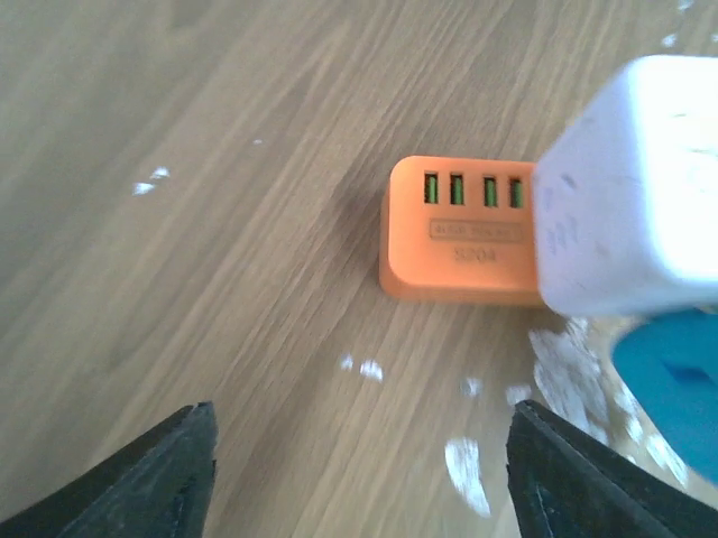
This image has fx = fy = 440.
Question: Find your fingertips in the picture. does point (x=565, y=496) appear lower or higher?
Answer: Lower.

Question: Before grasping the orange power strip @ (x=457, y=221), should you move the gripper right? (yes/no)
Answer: Yes.

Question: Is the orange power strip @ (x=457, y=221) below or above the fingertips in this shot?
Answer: Above.

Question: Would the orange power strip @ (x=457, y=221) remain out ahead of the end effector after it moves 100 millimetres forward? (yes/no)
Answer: No.

